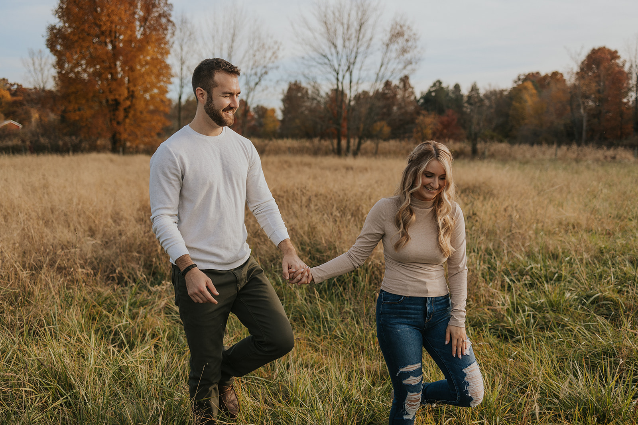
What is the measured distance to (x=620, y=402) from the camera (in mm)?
2244

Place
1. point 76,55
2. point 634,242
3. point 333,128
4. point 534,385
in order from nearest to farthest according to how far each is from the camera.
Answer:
point 534,385
point 634,242
point 76,55
point 333,128

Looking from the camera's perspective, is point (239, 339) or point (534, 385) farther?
point (239, 339)

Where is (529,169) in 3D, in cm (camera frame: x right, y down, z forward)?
(774, -158, 1384)

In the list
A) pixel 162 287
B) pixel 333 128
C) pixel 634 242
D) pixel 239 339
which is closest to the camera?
pixel 239 339

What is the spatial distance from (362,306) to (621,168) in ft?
46.2

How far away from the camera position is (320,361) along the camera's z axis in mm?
2930

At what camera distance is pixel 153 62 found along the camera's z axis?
21.3 metres

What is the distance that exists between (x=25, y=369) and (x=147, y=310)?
3.48 feet

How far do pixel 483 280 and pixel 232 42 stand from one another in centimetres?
2354

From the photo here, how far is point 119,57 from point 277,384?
22.5 metres

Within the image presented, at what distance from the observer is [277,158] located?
17.9 meters

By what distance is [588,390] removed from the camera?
7.77 ft

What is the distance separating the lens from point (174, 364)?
110 inches

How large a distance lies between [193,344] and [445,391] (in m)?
1.41

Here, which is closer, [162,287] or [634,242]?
[162,287]

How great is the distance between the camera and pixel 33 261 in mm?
4102

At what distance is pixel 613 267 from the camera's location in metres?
4.43

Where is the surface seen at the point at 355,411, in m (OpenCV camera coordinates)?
(0.22, 1.24, 2.35)

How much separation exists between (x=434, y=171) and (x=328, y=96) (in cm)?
2181

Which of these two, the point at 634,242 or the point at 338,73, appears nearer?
the point at 634,242

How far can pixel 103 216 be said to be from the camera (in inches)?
234

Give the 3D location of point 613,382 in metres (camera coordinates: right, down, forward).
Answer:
(1.78, 1.03, 2.28)
